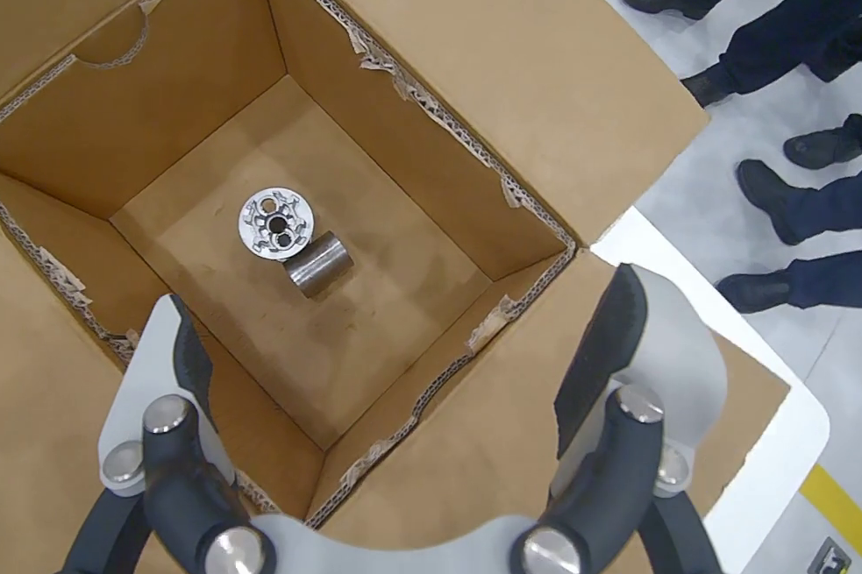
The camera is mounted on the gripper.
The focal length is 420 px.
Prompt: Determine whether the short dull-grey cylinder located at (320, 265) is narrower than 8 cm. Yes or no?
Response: Yes

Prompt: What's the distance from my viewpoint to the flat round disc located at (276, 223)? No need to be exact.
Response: 33 cm

